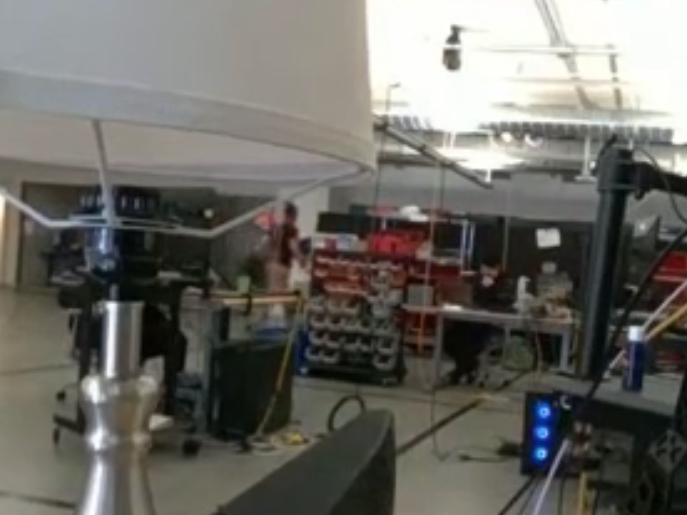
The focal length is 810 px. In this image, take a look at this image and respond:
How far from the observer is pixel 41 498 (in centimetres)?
337.1

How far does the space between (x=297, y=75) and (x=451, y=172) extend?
531.5 centimetres

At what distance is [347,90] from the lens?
426 mm

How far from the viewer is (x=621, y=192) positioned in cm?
113.4

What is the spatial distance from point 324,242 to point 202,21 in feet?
17.23

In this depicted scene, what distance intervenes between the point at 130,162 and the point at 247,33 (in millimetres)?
132

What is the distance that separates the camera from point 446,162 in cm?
563.5

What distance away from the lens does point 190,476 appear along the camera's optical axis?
151.22 inches

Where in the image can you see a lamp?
[113,148]

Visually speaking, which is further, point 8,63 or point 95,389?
point 95,389

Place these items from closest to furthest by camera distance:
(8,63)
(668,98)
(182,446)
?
(8,63) < (182,446) < (668,98)

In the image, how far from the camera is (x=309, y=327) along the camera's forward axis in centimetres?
559.1

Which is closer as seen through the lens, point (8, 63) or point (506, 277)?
point (8, 63)

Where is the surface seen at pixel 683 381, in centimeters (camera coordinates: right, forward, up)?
(30.6, 68.3, -11.2)

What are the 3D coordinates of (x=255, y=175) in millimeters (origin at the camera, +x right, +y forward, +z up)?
(-54, 542, 52)

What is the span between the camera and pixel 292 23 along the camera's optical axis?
407mm

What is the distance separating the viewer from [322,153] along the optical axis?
1.344ft

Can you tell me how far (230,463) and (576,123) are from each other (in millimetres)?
3211
